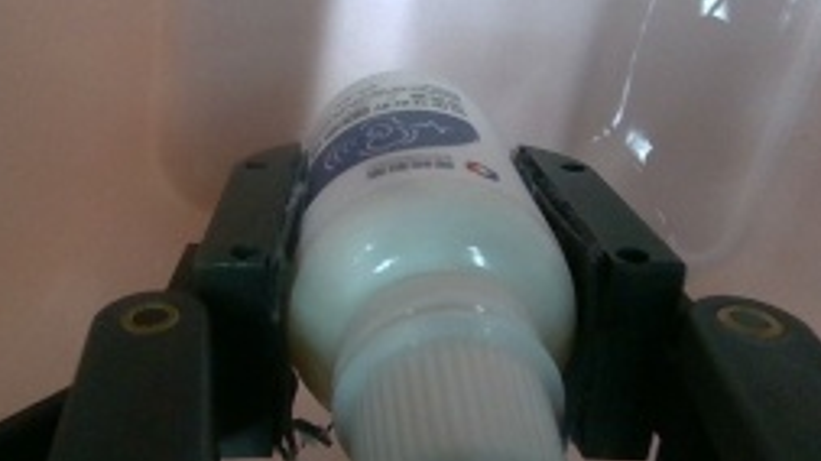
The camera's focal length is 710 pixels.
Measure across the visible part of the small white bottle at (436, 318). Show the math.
Physical size ≈ 3.1 cm
Edges: (290, 318), (572, 318)
Apparent size = 572 − 290 = 282 px
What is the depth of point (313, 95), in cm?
16.6
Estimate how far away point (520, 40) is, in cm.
15.7
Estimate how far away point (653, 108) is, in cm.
16.2
